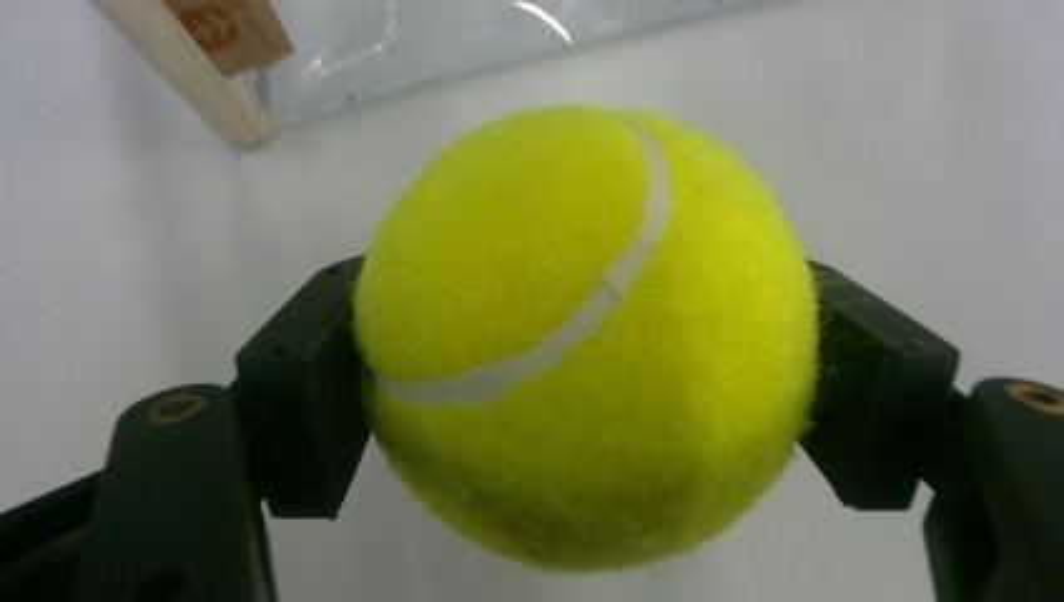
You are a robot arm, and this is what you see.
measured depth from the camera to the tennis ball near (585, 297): 6 cm.
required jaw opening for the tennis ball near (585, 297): 6 cm.
